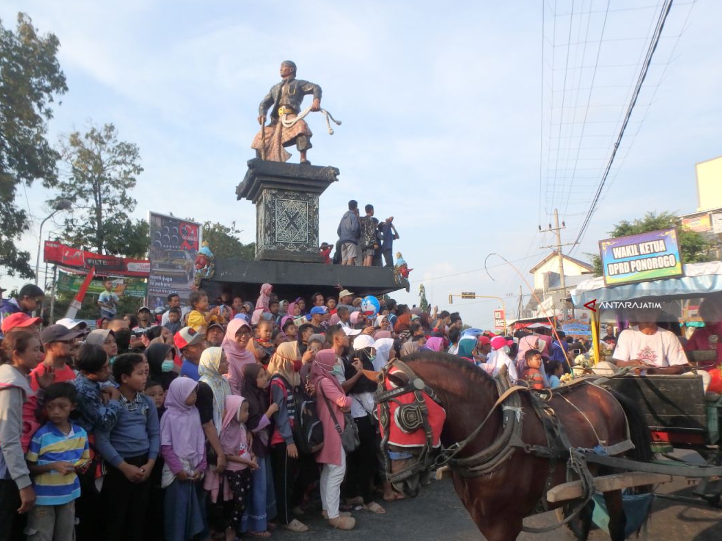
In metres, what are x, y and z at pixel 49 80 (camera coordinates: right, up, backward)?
(-13.37, 8.17, -23.23)

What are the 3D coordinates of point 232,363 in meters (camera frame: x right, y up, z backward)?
(-1.32, -0.96, -5.63)

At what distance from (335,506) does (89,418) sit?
2.83 m

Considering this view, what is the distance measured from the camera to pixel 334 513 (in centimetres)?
573

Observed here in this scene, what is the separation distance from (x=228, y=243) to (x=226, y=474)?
4031 centimetres

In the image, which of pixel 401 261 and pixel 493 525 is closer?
pixel 493 525

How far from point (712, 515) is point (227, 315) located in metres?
7.48

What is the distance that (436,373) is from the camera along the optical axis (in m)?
3.70

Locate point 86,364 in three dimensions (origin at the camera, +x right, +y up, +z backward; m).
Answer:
(-2.08, -0.71, -4.10)

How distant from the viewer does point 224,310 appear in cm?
1014

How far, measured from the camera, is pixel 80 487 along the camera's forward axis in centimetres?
410

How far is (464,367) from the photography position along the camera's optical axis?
3.80 metres

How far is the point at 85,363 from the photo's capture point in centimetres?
410

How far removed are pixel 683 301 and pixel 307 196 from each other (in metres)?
9.39

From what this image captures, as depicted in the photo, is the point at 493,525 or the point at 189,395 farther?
the point at 189,395

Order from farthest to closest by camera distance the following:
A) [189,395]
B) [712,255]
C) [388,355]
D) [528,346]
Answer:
[712,255] > [528,346] > [388,355] > [189,395]

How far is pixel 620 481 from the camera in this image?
413 centimetres

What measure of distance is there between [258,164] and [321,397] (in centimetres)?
877

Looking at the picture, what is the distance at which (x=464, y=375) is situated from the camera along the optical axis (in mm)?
3770

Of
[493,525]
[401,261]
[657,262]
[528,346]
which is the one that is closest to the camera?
[493,525]

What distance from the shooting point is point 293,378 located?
5.77 metres

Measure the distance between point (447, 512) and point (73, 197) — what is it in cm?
3094

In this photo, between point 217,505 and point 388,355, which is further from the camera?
point 388,355
